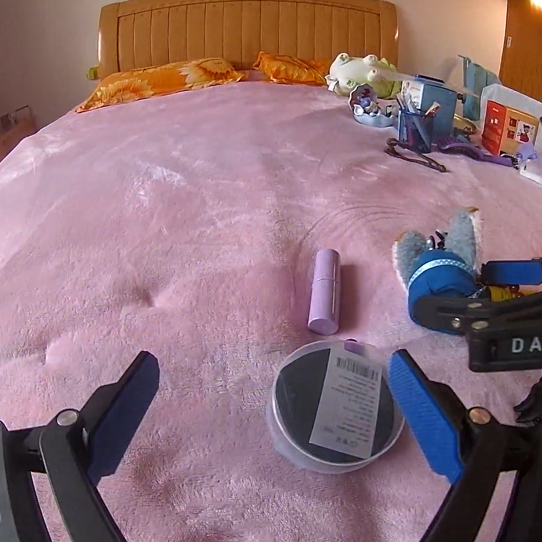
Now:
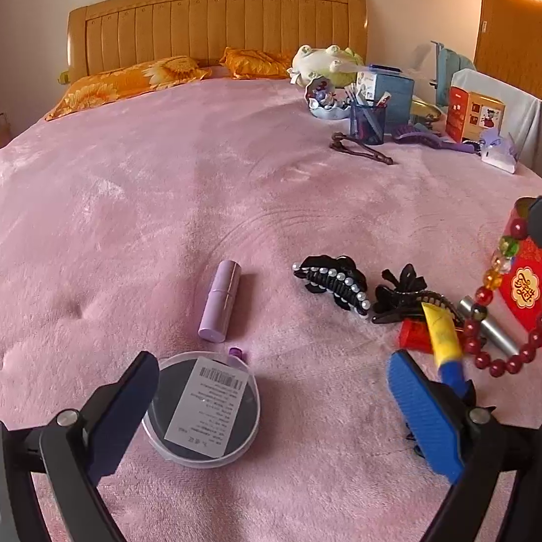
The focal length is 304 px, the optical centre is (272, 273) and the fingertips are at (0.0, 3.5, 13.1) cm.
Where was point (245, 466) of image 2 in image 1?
[380, 465]
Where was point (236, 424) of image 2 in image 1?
[379, 418]
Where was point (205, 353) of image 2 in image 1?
[333, 343]
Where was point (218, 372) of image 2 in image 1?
[353, 362]
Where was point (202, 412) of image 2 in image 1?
[346, 407]
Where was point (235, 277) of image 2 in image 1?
[337, 267]
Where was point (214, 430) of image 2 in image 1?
[359, 426]
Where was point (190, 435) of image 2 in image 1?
[337, 434]
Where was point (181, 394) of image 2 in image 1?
[321, 388]
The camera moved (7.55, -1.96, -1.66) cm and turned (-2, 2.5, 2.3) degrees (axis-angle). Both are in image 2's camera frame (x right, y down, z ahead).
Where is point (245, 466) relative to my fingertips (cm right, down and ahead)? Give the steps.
Match in image 1: (380, 465)
Lens distortion: too large to triangulate
Depth ≈ 15.9 cm
Right of the camera ≈ -1.6 cm
Down from the camera ≈ 11.9 cm
From the fingertips = (right, down, depth) - fingertips = (-1.6, 11.9, 15.9) - (0.0, 3.5, 13.1) = (-1.6, 8.4, 2.8) cm
Would the fingertips close on that exact spot? no
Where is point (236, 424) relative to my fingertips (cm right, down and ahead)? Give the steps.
Match in image 1: (379, 418)
Lens distortion: too large to triangulate
Depth ≈ 16.5 cm
Right of the camera ≈ -2.2 cm
Down from the camera ≈ 9.0 cm
From the fingertips = (right, down, depth) - fingertips = (-2.2, 9.0, 16.5) - (0.0, 3.5, 13.1) = (-2.2, 5.5, 3.4) cm
Would the fingertips close on that exact spot? no
